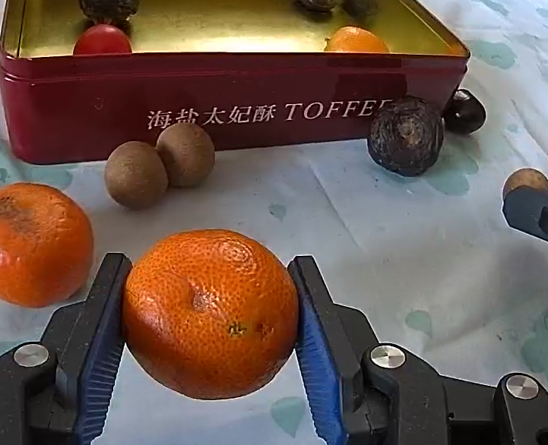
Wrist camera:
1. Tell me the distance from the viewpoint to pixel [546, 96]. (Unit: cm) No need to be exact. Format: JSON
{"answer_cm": 34}
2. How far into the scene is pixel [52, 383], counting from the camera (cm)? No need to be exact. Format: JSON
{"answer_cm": 8}
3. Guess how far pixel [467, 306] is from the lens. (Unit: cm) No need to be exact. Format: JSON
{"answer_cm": 19}
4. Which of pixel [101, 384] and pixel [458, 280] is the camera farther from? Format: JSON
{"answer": "pixel [458, 280]"}
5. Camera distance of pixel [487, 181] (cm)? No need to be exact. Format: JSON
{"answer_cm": 25}
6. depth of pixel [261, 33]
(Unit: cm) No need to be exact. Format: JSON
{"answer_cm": 29}
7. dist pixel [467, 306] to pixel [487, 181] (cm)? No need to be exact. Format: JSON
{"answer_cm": 9}
